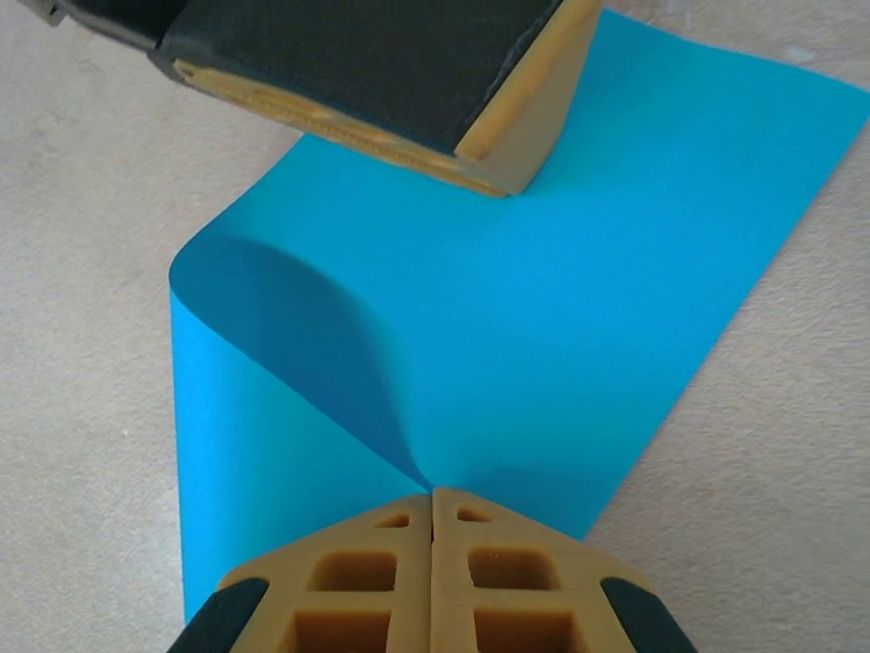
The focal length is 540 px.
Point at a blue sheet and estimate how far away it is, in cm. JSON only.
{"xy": [544, 299], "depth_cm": 10.4}
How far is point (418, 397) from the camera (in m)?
0.106
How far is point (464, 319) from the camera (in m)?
0.107
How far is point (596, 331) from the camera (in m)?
0.100
